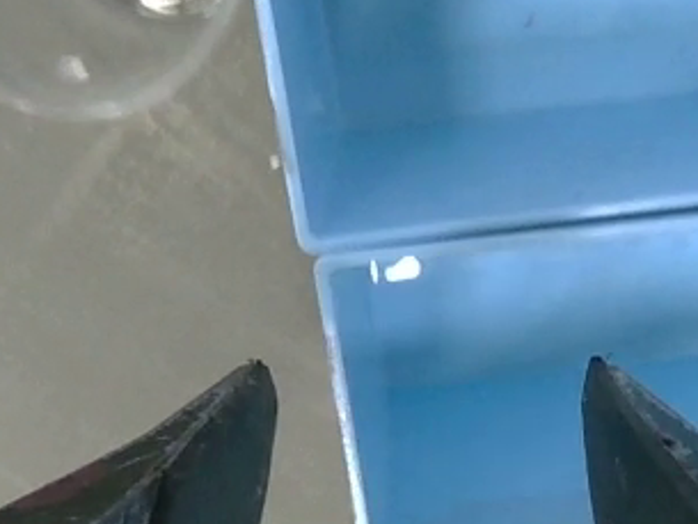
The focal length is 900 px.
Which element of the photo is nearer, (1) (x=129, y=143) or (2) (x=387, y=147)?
(2) (x=387, y=147)

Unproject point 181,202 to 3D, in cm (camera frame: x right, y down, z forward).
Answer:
(-4.1, -1.5, 23.1)

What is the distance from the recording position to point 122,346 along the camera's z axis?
0.810 feet

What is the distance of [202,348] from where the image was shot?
0.25 m

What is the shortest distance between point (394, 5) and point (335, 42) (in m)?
0.02

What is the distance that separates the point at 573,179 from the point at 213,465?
8.9 cm

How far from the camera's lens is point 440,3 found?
0.21m

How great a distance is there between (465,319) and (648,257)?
5.1 cm

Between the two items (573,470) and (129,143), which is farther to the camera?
(129,143)

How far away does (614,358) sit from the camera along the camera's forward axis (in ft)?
0.79

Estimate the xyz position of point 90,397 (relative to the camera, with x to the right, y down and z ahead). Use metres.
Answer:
(-0.070, 0.037, 0.253)

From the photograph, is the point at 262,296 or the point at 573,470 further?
the point at 262,296

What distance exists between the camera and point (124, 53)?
0.22 meters

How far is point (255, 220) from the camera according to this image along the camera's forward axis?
0.23m

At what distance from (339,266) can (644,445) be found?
66mm

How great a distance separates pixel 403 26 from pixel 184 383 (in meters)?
0.11

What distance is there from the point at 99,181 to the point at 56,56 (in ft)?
0.10

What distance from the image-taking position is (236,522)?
122 mm

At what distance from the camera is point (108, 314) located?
24.3 centimetres

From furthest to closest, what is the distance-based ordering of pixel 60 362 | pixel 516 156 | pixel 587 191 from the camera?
pixel 60 362 → pixel 516 156 → pixel 587 191

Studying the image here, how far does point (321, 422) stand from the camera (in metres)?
0.25

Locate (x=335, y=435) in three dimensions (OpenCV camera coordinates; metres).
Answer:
(-0.003, 0.049, 0.255)

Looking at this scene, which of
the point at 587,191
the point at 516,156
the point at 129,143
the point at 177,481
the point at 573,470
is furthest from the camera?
the point at 129,143
